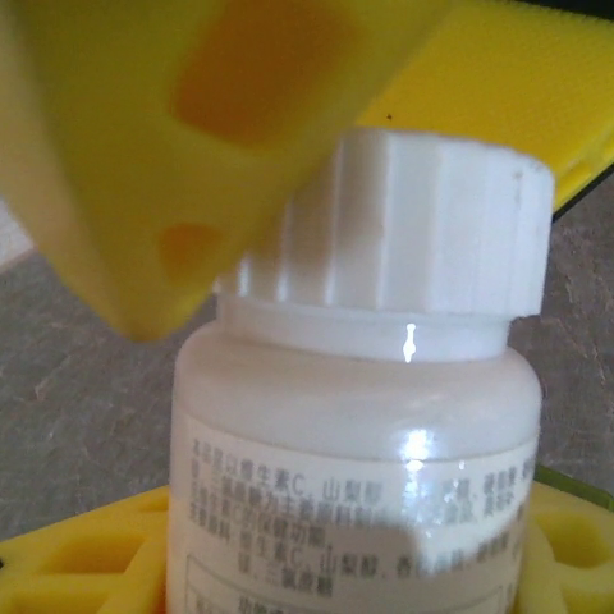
Operator: Please say which way the ribbed white cap at (413,223) must be moved horizontally for it to be centred in this photo.
A: right
B: left
Robot: B
Operator: Considering only the image's vertical axis, to reach the small white bottle, which way does the ribbed white cap at (413,223) need to move?
A: up
B: down
Robot: B
Operator: Is the ribbed white cap at (413,223) skinnier than 3.4 centimetres?
A: No
B: Yes
Robot: B
